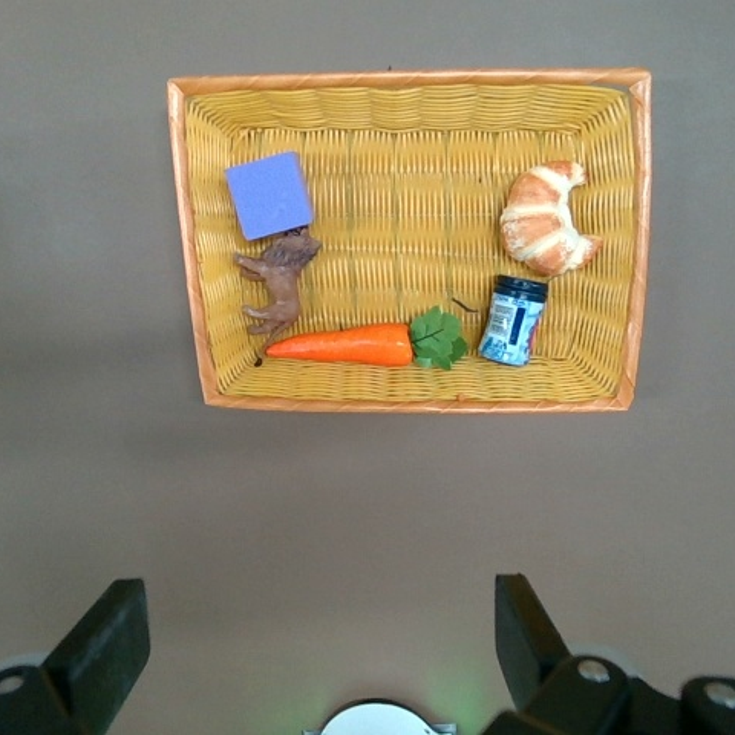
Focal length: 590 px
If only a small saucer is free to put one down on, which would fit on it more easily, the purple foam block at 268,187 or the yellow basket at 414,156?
the purple foam block
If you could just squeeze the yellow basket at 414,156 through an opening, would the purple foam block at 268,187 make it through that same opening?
yes
